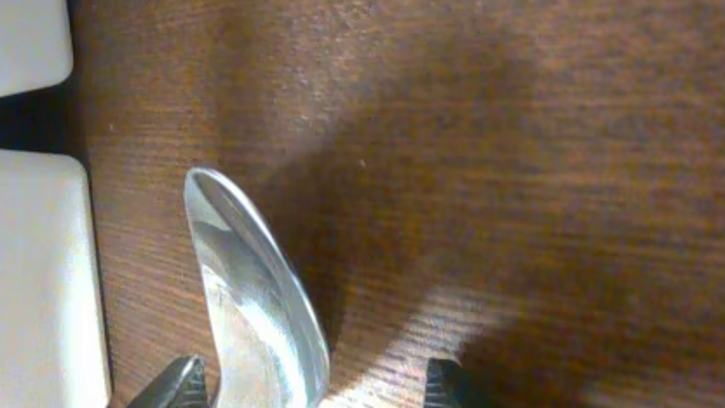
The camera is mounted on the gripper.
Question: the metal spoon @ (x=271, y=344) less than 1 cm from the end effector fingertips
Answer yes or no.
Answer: No.

